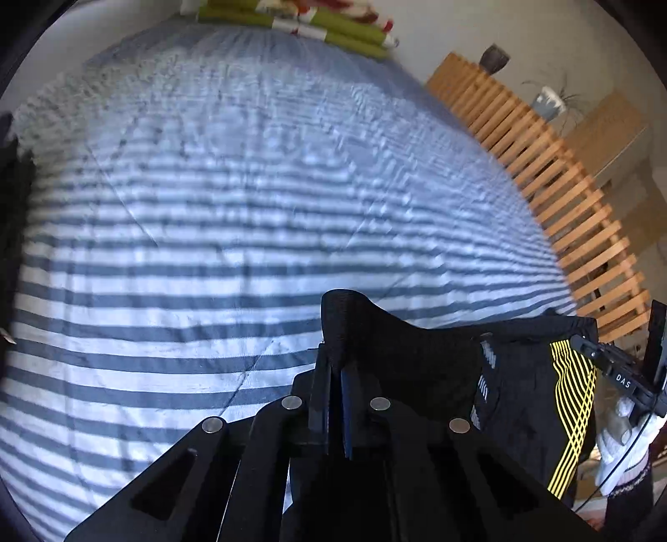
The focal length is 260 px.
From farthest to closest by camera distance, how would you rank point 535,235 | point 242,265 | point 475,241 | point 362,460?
point 535,235 → point 475,241 → point 242,265 → point 362,460

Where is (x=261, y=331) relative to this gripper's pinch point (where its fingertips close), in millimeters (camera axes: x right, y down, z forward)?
(-50, -2, 37)

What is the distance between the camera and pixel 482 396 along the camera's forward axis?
21.8 cm

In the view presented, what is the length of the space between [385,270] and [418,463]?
19.3 cm

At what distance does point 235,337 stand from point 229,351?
0.40 inches

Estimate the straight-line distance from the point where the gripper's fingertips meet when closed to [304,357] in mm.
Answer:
49

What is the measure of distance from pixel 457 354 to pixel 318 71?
0.642 metres

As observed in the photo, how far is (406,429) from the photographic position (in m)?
0.066

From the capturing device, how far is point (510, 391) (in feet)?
0.777

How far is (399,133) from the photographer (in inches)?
15.88

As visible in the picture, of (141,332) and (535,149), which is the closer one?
(141,332)

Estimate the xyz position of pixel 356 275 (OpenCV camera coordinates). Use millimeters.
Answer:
(18, -7, 219)

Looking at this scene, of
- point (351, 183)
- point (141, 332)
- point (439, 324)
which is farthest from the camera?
point (351, 183)

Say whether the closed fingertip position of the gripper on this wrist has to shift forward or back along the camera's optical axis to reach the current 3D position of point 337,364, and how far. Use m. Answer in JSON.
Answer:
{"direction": "back", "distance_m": 0.024}

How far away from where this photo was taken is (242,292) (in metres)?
0.173

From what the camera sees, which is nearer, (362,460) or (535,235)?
(362,460)

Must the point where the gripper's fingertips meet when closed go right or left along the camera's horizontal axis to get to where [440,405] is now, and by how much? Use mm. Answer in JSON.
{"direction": "right", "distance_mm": 89}

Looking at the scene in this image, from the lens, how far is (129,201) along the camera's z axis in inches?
6.24

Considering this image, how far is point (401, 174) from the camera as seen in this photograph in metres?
0.328

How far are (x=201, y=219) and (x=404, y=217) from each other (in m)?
0.216

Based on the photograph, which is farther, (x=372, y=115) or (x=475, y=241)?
(x=372, y=115)

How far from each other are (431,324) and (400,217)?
0.412 feet

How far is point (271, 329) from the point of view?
17.2 cm

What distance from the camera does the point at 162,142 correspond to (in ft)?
0.642

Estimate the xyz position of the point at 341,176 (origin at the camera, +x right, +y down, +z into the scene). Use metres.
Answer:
(0.008, -0.121, 0.271)

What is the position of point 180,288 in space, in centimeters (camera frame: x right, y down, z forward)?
(-10.7, 0.3, 15.5)

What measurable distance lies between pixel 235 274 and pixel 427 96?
1131 millimetres
